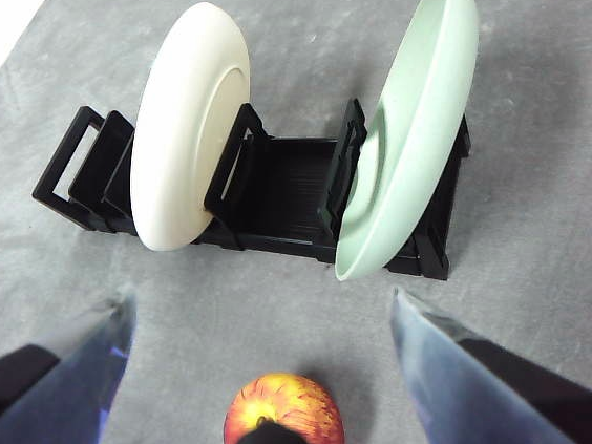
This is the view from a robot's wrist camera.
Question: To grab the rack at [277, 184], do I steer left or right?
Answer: right

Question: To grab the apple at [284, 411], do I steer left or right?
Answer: right

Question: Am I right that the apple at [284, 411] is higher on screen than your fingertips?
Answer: no

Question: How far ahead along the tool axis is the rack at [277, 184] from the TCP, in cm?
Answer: approx. 31.0cm

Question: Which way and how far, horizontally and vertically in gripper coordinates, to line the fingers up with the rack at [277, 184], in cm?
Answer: 1.3cm to the right and 6.7cm down

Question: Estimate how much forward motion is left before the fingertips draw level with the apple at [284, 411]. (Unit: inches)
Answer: approx. 4.1in

